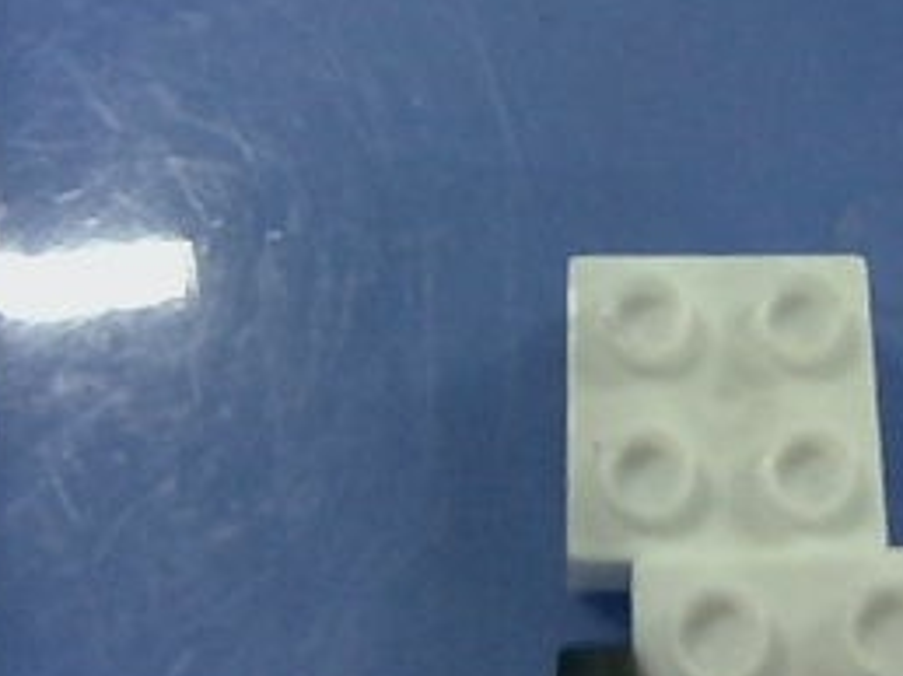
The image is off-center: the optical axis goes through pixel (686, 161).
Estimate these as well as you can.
Q1. Compute the position of the white blocks relative to the camera in m. Axis convention: x right, y down, z forward.
A1. (0.008, 0.039, 0.152)

